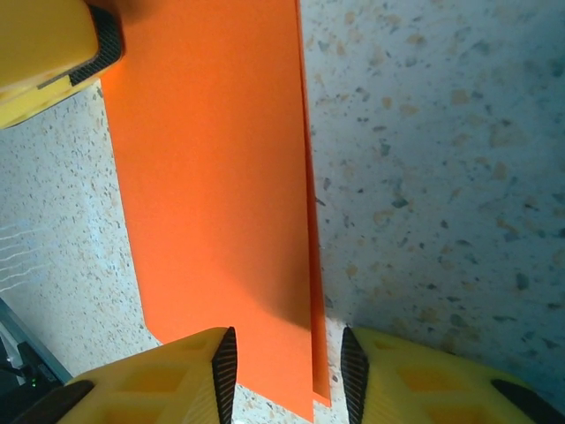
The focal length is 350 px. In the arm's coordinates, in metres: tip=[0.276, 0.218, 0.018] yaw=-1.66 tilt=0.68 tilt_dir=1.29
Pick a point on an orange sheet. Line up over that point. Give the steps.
Orange sheet: at (203, 94)
Going straight down, the gripper lands at: (310, 324)
Offset right in the image ~ -0.038 m
Offset up in the image ~ 0.063 m
Image right, in the arm's axes = (cos(yaw), sin(yaw)) = (cos(-1.66), sin(-1.66)) = (-0.089, -0.996)
Image up, in the arm's axes = (-sin(yaw), cos(yaw)) = (0.996, -0.089)
Move = offset right * image right + offset up * image up = -0.038 * (-0.089, -0.996) + 0.063 * (0.996, -0.089) = (0.066, 0.032) m
New position = tip + move = (0.276, 0.218) + (0.066, 0.032) = (0.342, 0.250) m
Length of the move = sqrt(0.066**2 + 0.032**2) = 0.073 m
Lined up before moving (within 0.02 m)? 0.073 >= 0.02, so no
